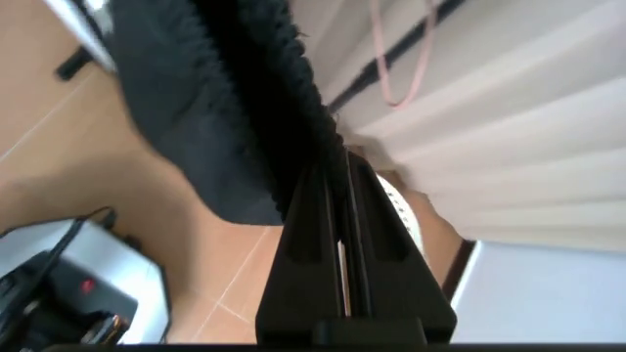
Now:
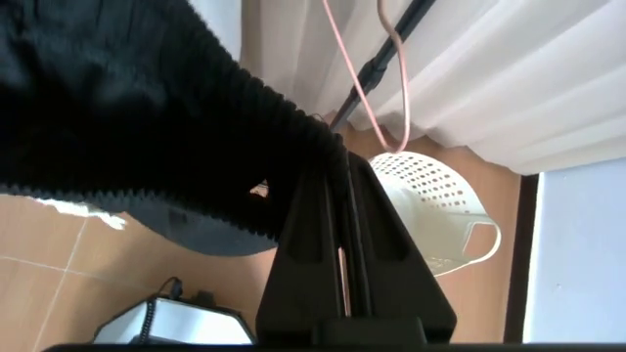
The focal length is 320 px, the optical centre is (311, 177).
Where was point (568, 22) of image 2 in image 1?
[542, 103]
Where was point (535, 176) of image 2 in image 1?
[473, 242]
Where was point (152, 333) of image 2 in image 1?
[66, 252]
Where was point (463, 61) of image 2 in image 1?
[450, 108]
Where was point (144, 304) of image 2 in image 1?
[69, 221]
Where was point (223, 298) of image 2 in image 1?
[152, 251]
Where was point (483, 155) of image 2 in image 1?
[437, 209]
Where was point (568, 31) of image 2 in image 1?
[540, 111]
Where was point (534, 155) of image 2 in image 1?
[479, 221]
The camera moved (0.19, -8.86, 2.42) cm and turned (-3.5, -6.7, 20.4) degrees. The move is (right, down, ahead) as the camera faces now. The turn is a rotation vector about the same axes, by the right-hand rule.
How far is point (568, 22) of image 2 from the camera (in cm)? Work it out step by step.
In image 1: (542, 103)
Lens distortion: small
With the camera's turn undone = (542, 103) rotated by (3.5, 6.7, -20.4) degrees = (560, -18)
Disparity in y = -18 − 22 = -40 px
Pixels from centre = -18 − 177 = -195 px
Depth = (focal length × move down − pixels from centre × move ahead) ÷ disparity = (320 × (-8.86) − (-195) × 2.42) ÷ (-40) = (-2835.2 − (-471.9)) ÷ (-40) = -2363.3 ÷ (-40) = 59.1 cm
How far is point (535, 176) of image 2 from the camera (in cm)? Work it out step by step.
In image 1: (473, 242)
Lens distortion: small
With the camera's turn undone = (473, 242) rotated by (3.5, 6.7, -20.4) degrees = (532, 155)
Disparity in y = 155 − 176 = -21 px
Pixels from centre = 155 − 177 = -22 px
Depth = (focal length × move down − pixels from centre × move ahead) ÷ disparity = (320 × (-8.86) − (-22) × 2.42) ÷ (-21) = (-2835.2 − (-53.24)) ÷ (-21) = -2781.96 ÷ (-21) = 132.5 cm
